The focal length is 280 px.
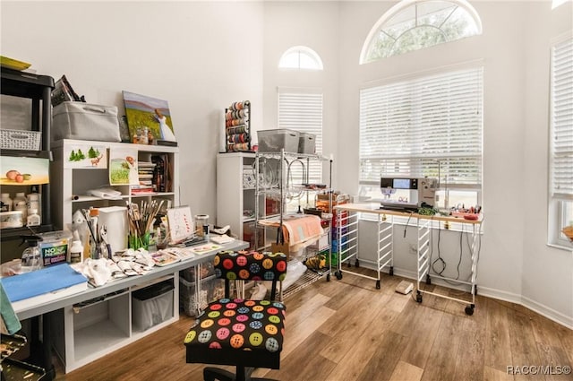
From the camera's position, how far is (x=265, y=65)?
11.6ft

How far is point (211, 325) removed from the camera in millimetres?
1293

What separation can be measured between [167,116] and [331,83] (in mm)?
2161

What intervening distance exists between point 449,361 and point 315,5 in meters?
3.93

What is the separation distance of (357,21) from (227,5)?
5.28 feet

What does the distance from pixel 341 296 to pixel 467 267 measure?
1364 millimetres

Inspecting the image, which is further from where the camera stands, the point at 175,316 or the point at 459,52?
the point at 459,52

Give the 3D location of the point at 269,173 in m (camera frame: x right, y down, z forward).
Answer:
(-0.18, -0.19, 3.10)

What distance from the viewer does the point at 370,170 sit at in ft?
11.6

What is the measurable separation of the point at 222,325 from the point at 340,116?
3.07 m

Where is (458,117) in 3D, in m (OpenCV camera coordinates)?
(1.80, -0.76, 2.89)

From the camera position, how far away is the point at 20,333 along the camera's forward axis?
1579 millimetres

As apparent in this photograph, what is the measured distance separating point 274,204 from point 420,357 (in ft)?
6.41

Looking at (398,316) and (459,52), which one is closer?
(398,316)

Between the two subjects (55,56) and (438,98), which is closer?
(55,56)

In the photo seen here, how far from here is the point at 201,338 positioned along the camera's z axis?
3.97 ft

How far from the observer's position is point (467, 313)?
242 cm

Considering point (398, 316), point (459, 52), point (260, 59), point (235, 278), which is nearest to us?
point (235, 278)

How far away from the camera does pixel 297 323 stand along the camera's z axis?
2.26m

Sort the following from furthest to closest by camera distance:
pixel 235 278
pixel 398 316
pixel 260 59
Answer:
pixel 260 59
pixel 398 316
pixel 235 278

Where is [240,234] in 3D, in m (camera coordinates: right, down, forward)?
(-0.46, 0.44, 2.76)

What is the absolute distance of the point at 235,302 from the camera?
1.51m

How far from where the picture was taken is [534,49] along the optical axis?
246 centimetres
